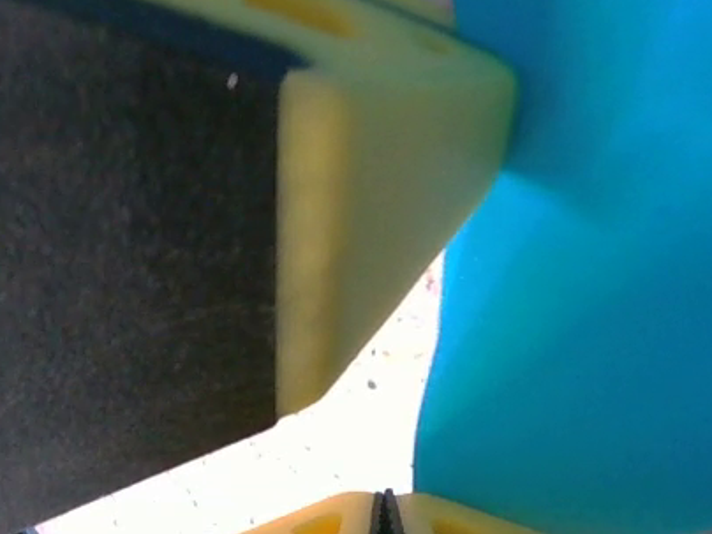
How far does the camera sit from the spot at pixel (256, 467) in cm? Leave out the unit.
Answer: 14.5
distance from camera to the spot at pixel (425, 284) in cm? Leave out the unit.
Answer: 9.6
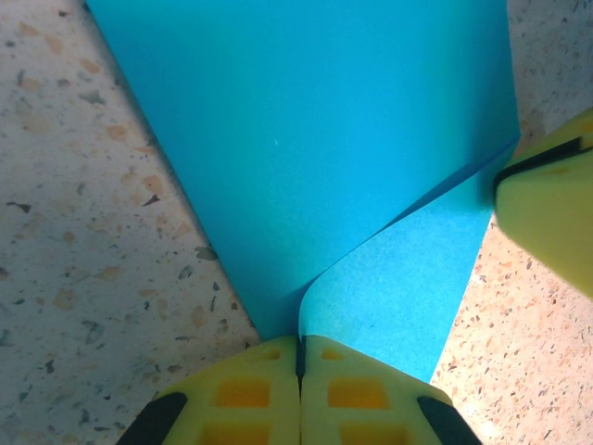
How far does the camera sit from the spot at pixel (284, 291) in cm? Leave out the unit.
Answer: 8.9
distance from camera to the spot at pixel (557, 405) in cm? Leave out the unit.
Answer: 16.3
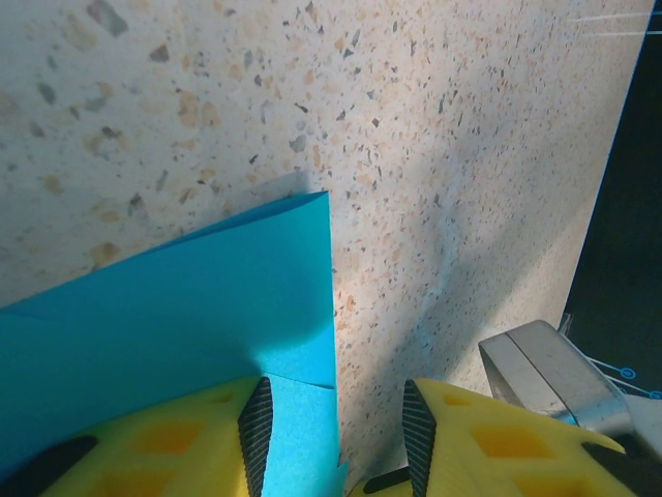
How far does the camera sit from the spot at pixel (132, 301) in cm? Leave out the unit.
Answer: 6.6
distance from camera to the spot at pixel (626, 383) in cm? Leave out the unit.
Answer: 56.4
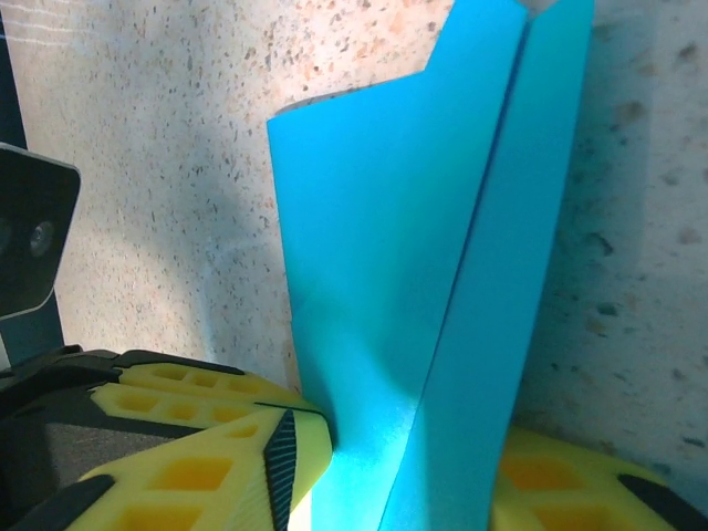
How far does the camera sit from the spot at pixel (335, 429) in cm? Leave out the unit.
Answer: 12.5
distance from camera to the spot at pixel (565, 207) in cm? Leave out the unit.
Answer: 7.1
